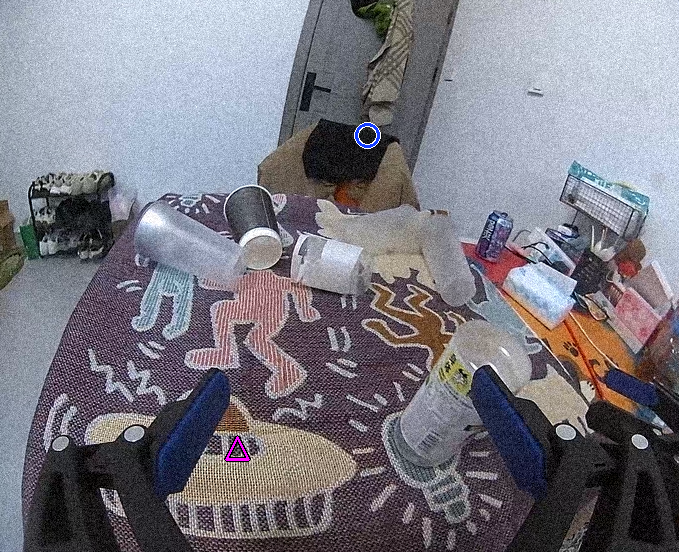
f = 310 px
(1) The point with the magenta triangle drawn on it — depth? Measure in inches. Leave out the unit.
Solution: 8.3
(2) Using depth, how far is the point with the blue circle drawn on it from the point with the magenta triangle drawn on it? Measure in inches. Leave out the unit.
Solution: 41.8
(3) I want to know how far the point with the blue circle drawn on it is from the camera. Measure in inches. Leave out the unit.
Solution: 40.5
